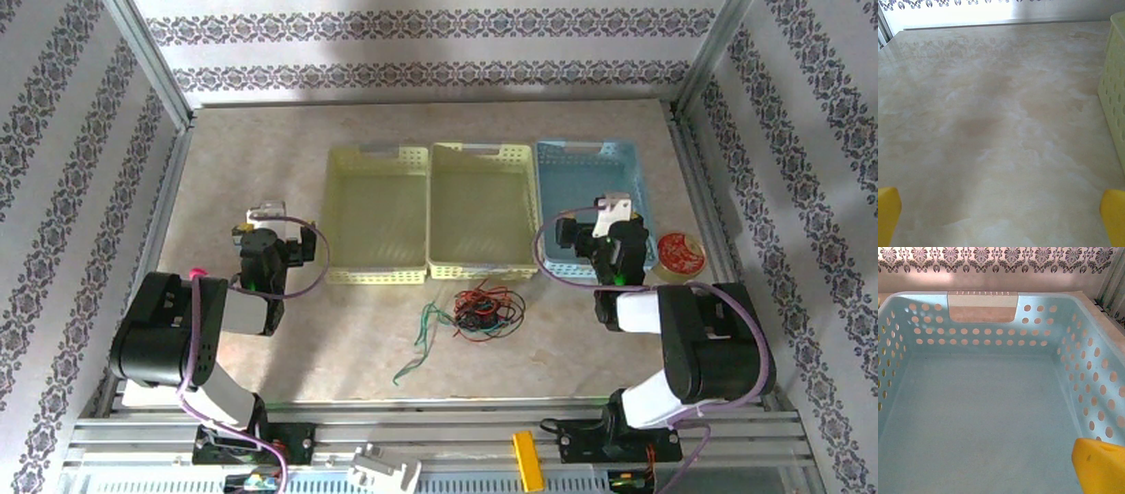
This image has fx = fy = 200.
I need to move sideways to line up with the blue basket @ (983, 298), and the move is 1.2 cm right.
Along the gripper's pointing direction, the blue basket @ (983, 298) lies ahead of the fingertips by 17.8 cm.
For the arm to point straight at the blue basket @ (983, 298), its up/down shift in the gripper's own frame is 4.8 cm up.
